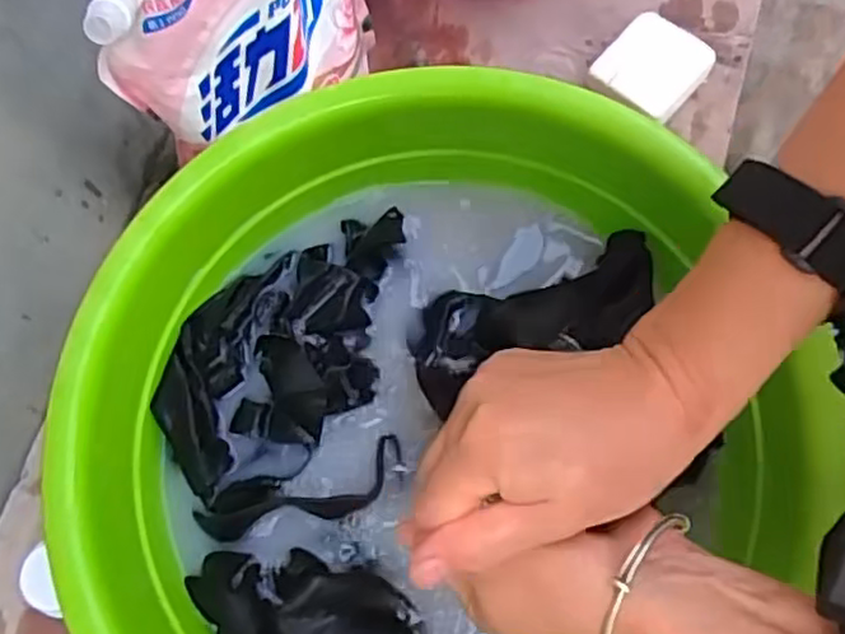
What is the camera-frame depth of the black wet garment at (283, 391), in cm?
48.5
